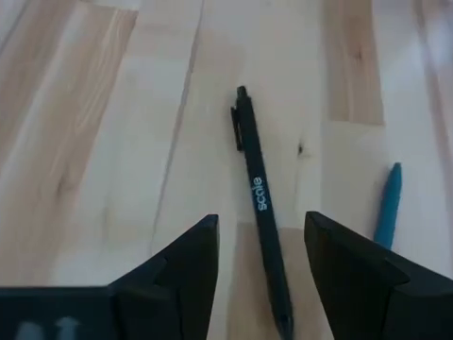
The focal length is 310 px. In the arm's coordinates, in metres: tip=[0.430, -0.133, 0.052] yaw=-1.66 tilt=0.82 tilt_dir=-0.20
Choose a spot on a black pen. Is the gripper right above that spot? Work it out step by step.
Black pen: pixel (260, 204)
Going straight down, the gripper lands at: (240, 258)
Offset right in the image ≈ 0.010 m
Offset up in the image ≈ 0.026 m
Image right, in the arm's axes = (cos(yaw), sin(yaw)) = (cos(-1.66), sin(-1.66)) = (-0.089, -0.996)
Image up, in the arm's axes = (-sin(yaw), cos(yaw)) = (0.996, -0.089)
Move = offset right × image right + offset up × image up = 0.010 × (-0.089, -0.996) + 0.026 × (0.996, -0.089) = (0.025, -0.012) m
Goal = tip + move = (0.430, -0.133) + (0.025, -0.012) = (0.455, -0.145) m
Distance to move = √(0.025² + (-0.012)²) = 0.028 m
Lined up (within 0.02 m)? 0.028 ≥ 0.02, so no
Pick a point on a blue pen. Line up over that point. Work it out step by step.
Blue pen: pixel (388, 205)
Going straight down, the gripper lands at: (240, 258)
Offset right in the image ≈ 0.086 m
Offset up in the image ≈ 0.030 m
Image right, in the arm's axes = (cos(yaw), sin(yaw)) = (cos(-1.66), sin(-1.66)) = (-0.089, -0.996)
Image up, in the arm's axes = (-sin(yaw), cos(yaw)) = (0.996, -0.089)
Move = offset right × image right + offset up × image up = 0.086 × (-0.089, -0.996) + 0.030 × (0.996, -0.089) = (0.022, -0.088) m
Goal = tip + move = (0.430, -0.133) + (0.022, -0.088) = (0.452, -0.221) m
Distance to move = √(0.022² + (-0.088)²) = 0.091 m
Lined up to begin with (within 0.02 m)? 0.091 ≥ 0.02, so no
